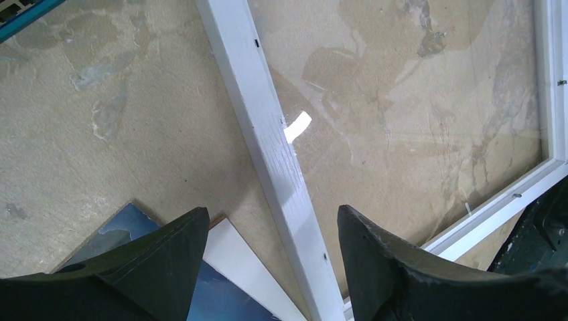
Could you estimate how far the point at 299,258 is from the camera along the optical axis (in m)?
0.19

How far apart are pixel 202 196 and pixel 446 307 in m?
0.15

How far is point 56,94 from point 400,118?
0.23 metres

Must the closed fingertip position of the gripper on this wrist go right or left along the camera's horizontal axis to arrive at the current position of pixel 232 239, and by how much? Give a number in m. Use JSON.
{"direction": "left", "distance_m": 0.029}

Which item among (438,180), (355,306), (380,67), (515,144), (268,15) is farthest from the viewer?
(515,144)

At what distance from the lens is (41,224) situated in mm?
146

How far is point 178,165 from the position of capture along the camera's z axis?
171mm

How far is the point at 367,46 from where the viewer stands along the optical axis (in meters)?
0.21

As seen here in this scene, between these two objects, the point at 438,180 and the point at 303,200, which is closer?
the point at 303,200

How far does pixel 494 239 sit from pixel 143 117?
37.1 cm

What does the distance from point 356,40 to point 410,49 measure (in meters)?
0.05

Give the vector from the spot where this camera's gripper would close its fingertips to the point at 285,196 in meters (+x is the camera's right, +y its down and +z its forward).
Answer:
(0.006, -0.005, 0.027)

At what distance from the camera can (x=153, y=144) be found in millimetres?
163

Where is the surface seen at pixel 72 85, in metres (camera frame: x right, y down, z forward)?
(-0.109, -0.039, 0.144)

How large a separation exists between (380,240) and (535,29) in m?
0.35

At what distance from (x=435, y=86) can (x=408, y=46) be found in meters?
0.04

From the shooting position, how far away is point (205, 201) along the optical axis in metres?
0.18

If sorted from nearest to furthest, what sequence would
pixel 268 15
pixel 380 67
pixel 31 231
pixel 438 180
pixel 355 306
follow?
pixel 355 306
pixel 31 231
pixel 268 15
pixel 380 67
pixel 438 180

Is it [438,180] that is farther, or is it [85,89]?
[438,180]

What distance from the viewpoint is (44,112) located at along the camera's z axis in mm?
141

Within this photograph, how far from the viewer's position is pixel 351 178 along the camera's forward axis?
226 mm

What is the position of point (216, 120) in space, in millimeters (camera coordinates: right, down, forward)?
(-44, -26, 176)

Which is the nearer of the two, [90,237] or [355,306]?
[355,306]

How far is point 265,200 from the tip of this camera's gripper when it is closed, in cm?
5.0

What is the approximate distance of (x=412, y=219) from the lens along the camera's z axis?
0.855ft

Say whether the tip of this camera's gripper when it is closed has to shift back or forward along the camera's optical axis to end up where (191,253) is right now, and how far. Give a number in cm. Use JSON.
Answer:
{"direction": "back", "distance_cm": 2.9}

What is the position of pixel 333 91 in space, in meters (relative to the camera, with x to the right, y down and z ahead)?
(0.032, -0.052, 0.208)
